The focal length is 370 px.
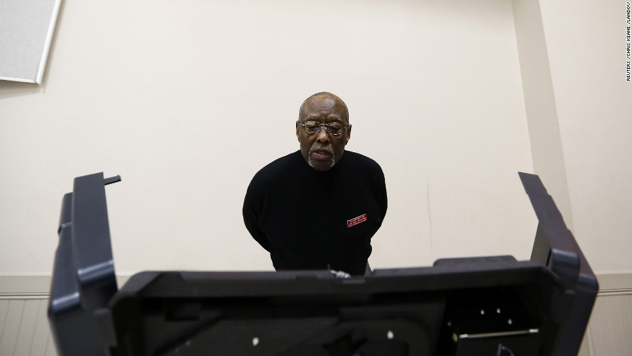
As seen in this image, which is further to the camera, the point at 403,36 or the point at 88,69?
the point at 403,36

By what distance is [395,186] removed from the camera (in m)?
2.32

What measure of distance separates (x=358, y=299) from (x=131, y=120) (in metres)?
2.00

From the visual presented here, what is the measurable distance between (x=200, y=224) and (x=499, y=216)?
188cm

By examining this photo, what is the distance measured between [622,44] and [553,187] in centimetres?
110

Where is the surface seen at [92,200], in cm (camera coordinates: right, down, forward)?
(-33, 3, 55)

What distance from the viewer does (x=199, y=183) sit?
2.11m

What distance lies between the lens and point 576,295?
49 cm

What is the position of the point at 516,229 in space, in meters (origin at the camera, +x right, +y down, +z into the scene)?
(1.31, 0.34, 2.41)

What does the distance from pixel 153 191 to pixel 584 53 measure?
2.81 meters

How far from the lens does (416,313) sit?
1.60ft

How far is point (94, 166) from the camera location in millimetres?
2018

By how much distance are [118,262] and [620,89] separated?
3.23 metres

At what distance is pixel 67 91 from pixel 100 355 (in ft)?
6.80

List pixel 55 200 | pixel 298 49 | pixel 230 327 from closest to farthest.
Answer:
pixel 230 327 < pixel 55 200 < pixel 298 49

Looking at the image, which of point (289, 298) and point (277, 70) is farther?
point (277, 70)

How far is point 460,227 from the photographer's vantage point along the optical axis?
7.68 ft

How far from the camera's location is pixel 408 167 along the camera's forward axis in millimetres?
2350

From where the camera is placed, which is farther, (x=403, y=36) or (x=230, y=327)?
(x=403, y=36)

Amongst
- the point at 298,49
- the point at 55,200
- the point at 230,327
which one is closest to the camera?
the point at 230,327

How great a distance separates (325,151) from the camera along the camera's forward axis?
127 cm

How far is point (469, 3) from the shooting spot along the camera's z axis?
267 cm

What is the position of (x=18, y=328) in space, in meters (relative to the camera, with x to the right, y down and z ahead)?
(-1.49, 0.75, 1.84)
